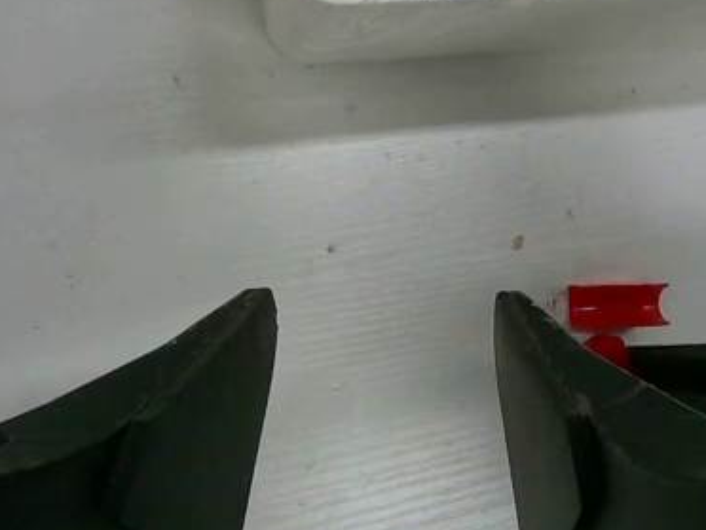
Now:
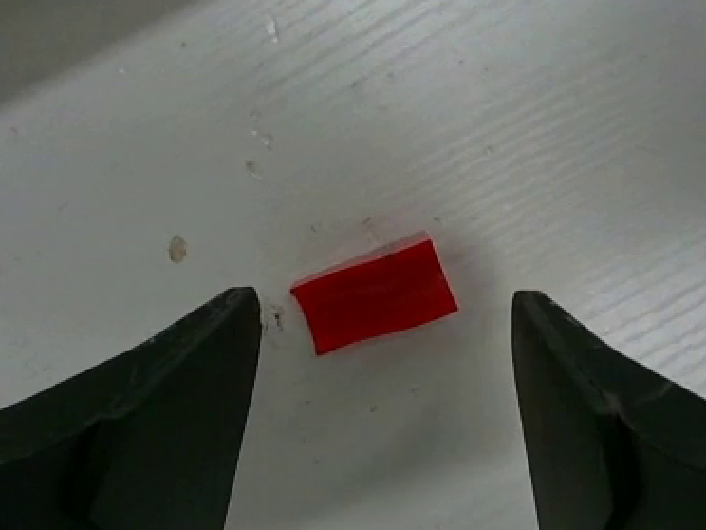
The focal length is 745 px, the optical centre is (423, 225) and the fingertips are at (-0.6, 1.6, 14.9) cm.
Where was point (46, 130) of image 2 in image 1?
[474, 149]
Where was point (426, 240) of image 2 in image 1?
[664, 283]
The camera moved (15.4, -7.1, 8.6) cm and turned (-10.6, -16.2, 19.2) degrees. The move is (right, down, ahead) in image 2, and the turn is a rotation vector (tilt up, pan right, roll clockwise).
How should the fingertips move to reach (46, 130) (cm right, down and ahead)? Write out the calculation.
Match in image 1: (474, 149)
Lens distortion: small
Without the rotation = (474, 149) rotated by (10.6, 16.2, -19.2) degrees = (643, -53)
Parallax in x = 643 - 46 = 597 px
Pixels from centre = 643 - 423 = 220 px
Depth = (focal length × move right - pixels from centre × move ahead) / parallax = (745 × 15.4 - 220 × 8.6) / 597 = (11473 - 1892) / 597 = 9581 / 597 = 16.0 cm
Right of the camera = (x - centre x) × depth / focal length = (46 - 423) × 16.0 / 745 = -8.1 cm
Down from the camera = (y - centre y) × depth / focal length = (130 - 225) × 16.0 / 745 = -2.0 cm
From the fingertips = (right, down, depth) - fingertips = (-8.1, -2.0, 16.0) - (-0.6, 1.6, 14.9) = (-7.5, -3.6, 1.1) cm
Between the fingers? no
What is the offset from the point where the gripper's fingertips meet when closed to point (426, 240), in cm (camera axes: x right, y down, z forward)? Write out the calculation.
Match in image 1: (664, 283)
Lens distortion: small
Without the rotation = (664, 283) rotated by (10.6, 16.2, -19.2) degrees = (912, 9)
Parallax in x = 912 - 426 = 486 px
Pixels from centre = 912 - 423 = 489 px
Depth = (focal length × move right - pixels from centre × move ahead) / parallax = (745 × 15.4 - 489 × 8.6) / 486 = (11473 - 4205.4) / 486 = 7267.6 / 486 = 15.0 cm
Right of the camera = (x - centre x) × depth / focal length = (426 - 423) × 15.0 / 745 = 0.1 cm
Down from the camera = (y - centre y) × depth / focal length = (240 - 225) × 15.0 / 745 = 0.3 cm
From the fingertips = (right, down, depth) - fingertips = (0.1, 0.3, 15.0) - (-0.6, 1.6, 14.9) = (0.7, -1.3, 0.1) cm
Between the fingers? maybe
